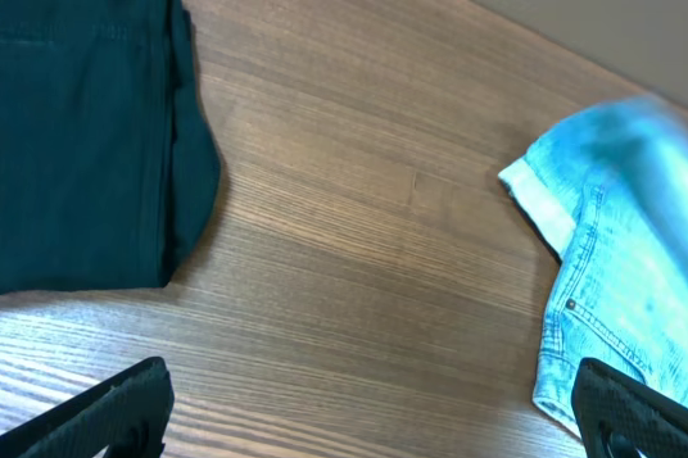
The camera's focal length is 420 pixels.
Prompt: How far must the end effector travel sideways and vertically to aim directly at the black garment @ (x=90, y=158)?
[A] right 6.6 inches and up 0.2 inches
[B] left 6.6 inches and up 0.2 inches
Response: [B]

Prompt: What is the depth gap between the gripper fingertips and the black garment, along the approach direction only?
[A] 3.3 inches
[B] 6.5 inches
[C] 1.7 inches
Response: [B]

